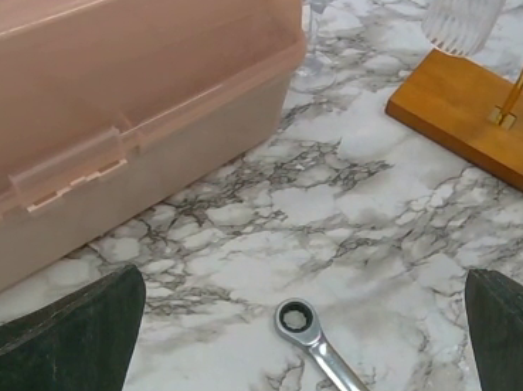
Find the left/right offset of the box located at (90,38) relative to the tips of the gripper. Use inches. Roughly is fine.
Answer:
Just about 5 in left.
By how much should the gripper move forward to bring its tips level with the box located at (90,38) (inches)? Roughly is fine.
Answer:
8 in in the pointing direction.
